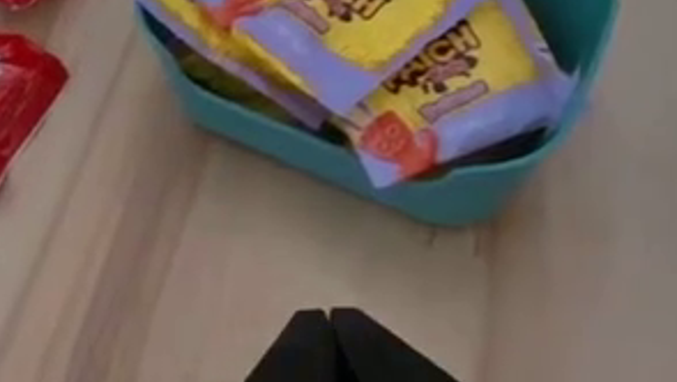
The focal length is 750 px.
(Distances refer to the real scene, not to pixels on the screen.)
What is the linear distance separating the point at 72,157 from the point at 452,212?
0.494 feet

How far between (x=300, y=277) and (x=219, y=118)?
0.218 feet

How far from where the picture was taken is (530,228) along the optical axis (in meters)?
0.28

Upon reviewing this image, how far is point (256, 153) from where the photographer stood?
298 millimetres

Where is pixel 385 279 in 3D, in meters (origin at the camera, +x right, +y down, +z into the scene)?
(0.016, 0.032, 0.272)

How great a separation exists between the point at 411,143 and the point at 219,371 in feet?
0.33

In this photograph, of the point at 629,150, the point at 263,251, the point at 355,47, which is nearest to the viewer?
the point at 355,47

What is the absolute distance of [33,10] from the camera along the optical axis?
1.089ft

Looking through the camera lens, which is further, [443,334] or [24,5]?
[24,5]

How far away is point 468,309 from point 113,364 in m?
0.13

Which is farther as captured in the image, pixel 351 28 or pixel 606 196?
pixel 606 196

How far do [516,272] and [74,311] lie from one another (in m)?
0.16

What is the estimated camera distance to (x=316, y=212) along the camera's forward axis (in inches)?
11.22

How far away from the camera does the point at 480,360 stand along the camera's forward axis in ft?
0.85

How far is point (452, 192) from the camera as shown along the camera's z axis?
0.843ft

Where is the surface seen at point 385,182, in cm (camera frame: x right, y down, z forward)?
(1.4, -0.2, 24.1)

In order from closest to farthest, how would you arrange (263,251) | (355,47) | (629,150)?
(355,47) < (263,251) < (629,150)

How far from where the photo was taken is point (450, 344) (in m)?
0.26

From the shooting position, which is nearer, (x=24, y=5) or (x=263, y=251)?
(x=263, y=251)

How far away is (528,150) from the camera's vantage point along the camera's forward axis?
0.26 meters

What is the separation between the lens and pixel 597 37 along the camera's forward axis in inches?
10.56

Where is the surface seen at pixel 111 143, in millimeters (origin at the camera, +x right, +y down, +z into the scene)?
(-93, -19, 297)

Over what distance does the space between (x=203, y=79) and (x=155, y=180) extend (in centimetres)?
4.5
